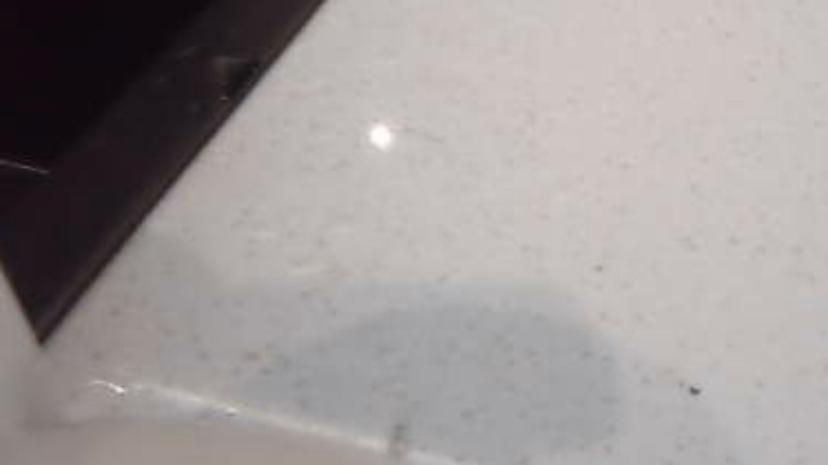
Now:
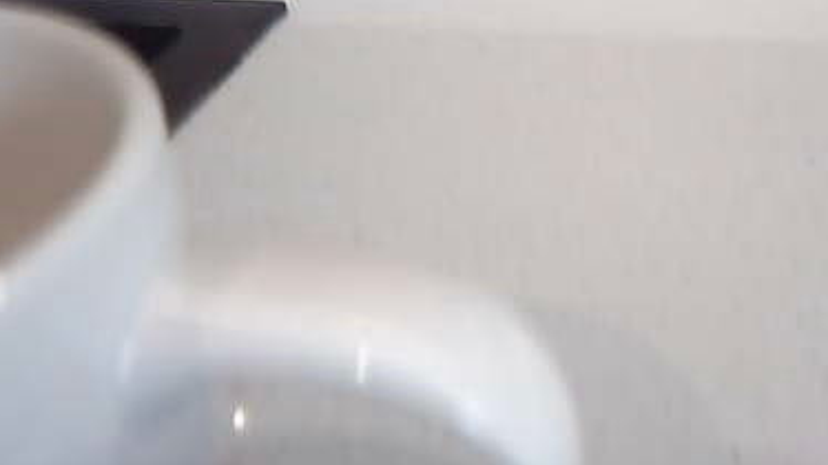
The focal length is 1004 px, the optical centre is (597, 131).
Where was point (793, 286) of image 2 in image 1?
out of view
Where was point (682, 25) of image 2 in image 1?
out of view
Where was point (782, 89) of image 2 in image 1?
out of view
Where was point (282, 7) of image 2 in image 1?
out of view
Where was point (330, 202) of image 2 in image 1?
[507, 67]
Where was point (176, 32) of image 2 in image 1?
out of view
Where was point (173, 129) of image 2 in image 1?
out of view
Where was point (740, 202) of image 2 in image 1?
out of view
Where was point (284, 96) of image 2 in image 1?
out of view
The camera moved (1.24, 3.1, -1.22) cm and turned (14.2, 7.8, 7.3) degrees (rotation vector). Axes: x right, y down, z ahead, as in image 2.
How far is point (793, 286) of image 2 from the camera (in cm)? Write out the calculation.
In image 1: out of view, so can't triangulate
Estimated depth ≈ 21.3 cm
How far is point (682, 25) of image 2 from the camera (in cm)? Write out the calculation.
In image 1: out of view, so can't triangulate
Estimated depth ≈ 33.7 cm
